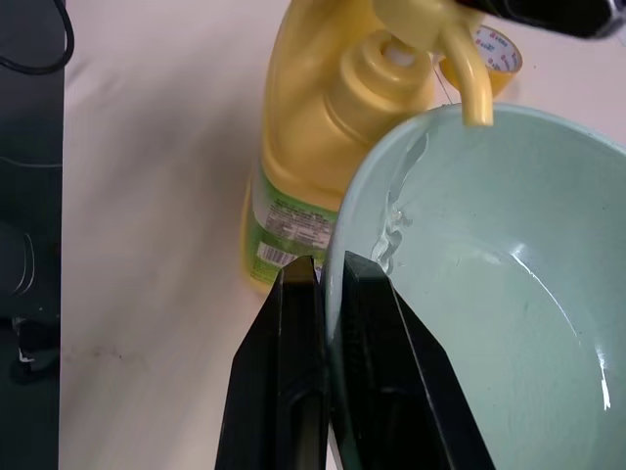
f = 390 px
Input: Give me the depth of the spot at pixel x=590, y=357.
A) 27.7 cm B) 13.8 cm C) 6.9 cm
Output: B) 13.8 cm
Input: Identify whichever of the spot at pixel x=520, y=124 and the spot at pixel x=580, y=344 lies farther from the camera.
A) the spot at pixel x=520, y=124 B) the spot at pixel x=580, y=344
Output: B) the spot at pixel x=580, y=344
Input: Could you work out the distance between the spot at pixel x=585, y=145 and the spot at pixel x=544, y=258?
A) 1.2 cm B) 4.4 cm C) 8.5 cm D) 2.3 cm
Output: B) 4.4 cm
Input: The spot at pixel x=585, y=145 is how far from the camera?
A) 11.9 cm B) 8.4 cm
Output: A) 11.9 cm
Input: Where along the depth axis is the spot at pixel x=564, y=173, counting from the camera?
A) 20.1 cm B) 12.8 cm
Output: B) 12.8 cm
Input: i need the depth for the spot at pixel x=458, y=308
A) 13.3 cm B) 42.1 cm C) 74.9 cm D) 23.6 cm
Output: A) 13.3 cm
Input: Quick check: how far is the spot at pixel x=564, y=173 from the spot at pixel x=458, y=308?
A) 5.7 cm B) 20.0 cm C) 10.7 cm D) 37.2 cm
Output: A) 5.7 cm
